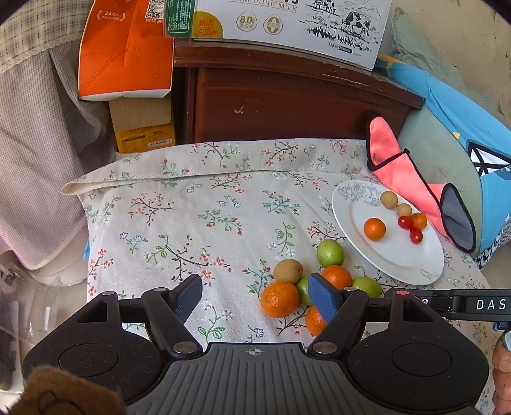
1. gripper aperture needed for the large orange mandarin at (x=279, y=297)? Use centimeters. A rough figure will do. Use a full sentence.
In reality, the large orange mandarin at (x=279, y=297) is 3 cm wide.
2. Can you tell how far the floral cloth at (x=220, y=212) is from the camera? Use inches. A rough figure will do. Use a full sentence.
The estimated depth of the floral cloth at (x=220, y=212) from the camera is 11 in.
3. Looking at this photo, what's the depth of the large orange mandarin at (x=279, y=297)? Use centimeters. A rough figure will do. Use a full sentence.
Measured from the camera, the large orange mandarin at (x=279, y=297) is 19 cm away.
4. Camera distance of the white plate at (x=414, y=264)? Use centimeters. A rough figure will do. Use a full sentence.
The range from the camera to the white plate at (x=414, y=264) is 27 cm.
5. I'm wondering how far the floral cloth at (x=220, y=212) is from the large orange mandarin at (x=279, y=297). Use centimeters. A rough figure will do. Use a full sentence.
The large orange mandarin at (x=279, y=297) and the floral cloth at (x=220, y=212) are 13 cm apart.
